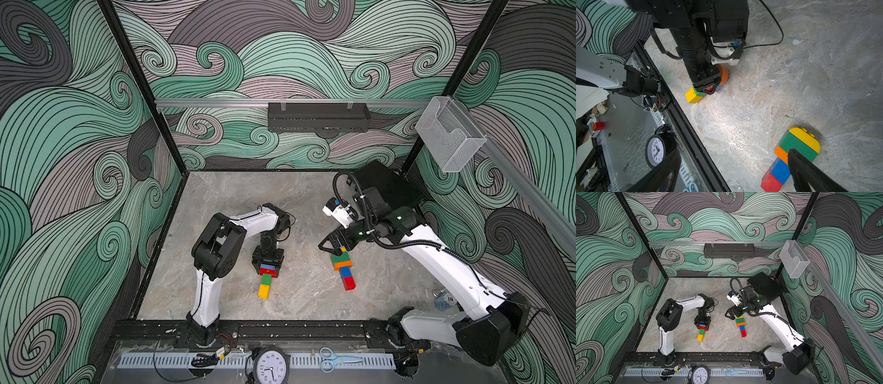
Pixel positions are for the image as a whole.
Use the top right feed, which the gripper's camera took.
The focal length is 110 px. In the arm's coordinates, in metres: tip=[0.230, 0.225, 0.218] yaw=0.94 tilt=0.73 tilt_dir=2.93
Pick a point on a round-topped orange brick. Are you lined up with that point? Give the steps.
Round-topped orange brick: at (724, 75)
Going straight down, the gripper lands at: (759, 130)
Offset right in the picture ~ -0.091 m
Offset up in the picture ~ 0.145 m
Picture right, in the arm's axes = (cos(yaw), sin(yaw)) = (cos(0.94), sin(0.94)) = (0.590, 0.808)
Picture up, in the arm's axes = (-sin(yaw), cos(yaw)) = (-0.808, 0.590)
Move = offset right * picture right + offset up * picture up = -0.091 * (0.590, 0.808) + 0.145 * (-0.808, 0.590) = (-0.171, 0.012) m
Goal = tip + move = (0.230, 0.225) + (-0.171, 0.012) = (0.059, 0.237) m
Length of the move = sqrt((-0.171)**2 + 0.012**2) = 0.171 m
Lined up (within 0.02 m)? 0.171 >= 0.02, so no
